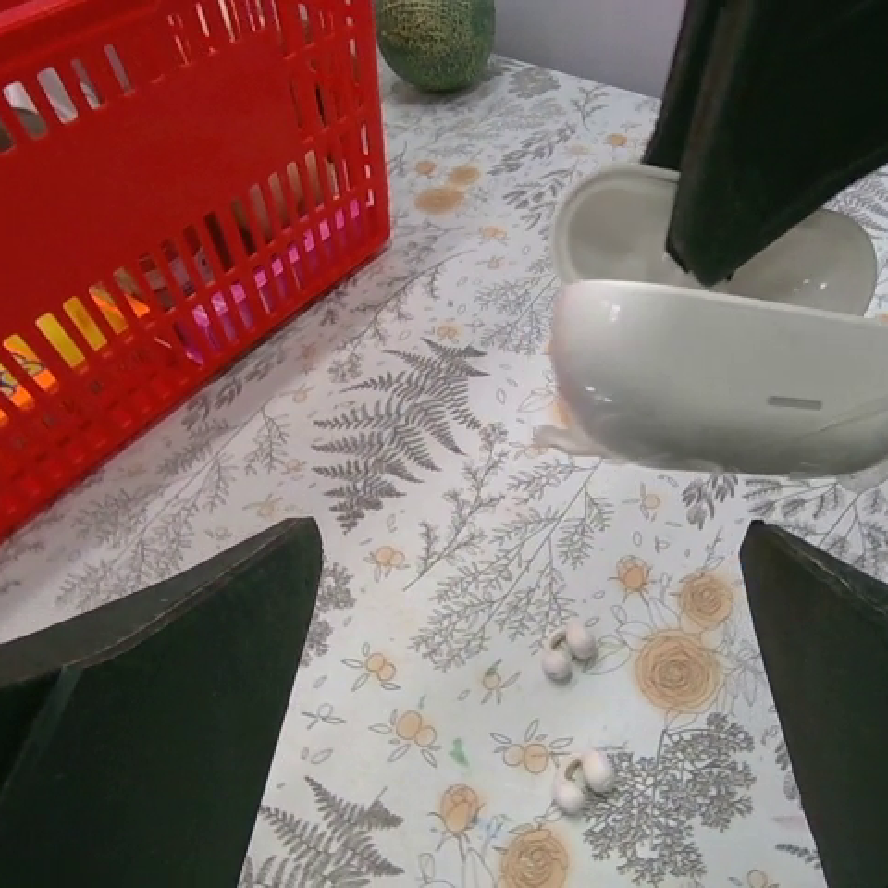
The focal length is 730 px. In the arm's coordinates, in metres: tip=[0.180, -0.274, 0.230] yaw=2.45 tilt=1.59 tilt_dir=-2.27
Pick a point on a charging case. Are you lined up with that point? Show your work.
Charging case: pixel (761, 374)
Spot straight below the gripper: (553, 814)
Error right in the image: about 0.035 m
Error up in the image: about -0.008 m (measured parallel to the ground, though from here the point appears above the landing spot)
Image right, in the arm's axes = (cos(yaw), sin(yaw)) = (cos(2.45), sin(2.45)) = (-0.770, 0.638)
Image up, in the arm's axes = (-sin(yaw), cos(yaw)) = (-0.638, -0.770)
Move = error right * image right + error up * image up = 0.035 * (-0.770, 0.638) + (-0.008) * (-0.638, -0.770) = (-0.022, 0.028) m
Target = tip + move = (0.180, -0.274) + (-0.022, 0.028) = (0.158, -0.246) m
Length of the move = sqrt((-0.022)^2 + 0.028^2) = 0.036 m
Lined up (within 0.02 m)? 0.036 >= 0.02, so no
